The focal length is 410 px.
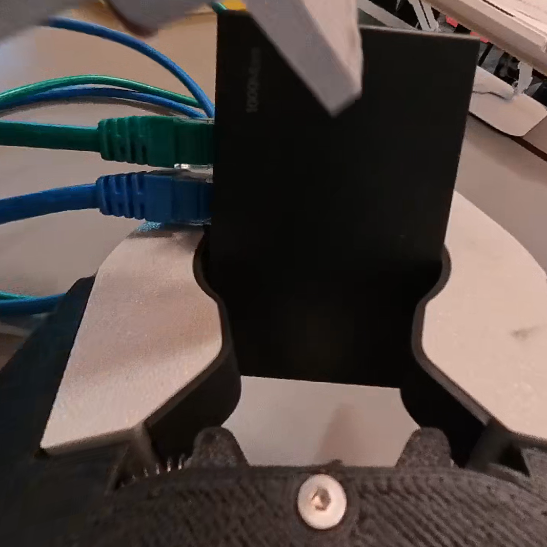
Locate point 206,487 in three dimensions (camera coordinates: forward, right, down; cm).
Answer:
(5.7, -0.8, 2.5)

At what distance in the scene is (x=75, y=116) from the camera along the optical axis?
26.0 centimetres

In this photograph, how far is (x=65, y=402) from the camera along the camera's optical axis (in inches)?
2.87

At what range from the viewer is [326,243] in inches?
3.60

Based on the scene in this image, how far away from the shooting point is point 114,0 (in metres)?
0.11

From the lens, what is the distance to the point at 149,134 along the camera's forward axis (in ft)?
0.31

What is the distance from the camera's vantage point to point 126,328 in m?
0.08

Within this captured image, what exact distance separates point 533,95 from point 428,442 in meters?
2.07

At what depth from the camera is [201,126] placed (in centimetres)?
9.3

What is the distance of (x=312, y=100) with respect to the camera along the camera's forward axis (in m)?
0.08

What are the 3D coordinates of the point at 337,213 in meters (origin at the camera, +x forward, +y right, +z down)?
(0.088, 0.014, -0.014)

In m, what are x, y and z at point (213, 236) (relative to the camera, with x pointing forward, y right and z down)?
(0.094, -0.013, -0.010)

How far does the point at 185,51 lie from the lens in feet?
1.13
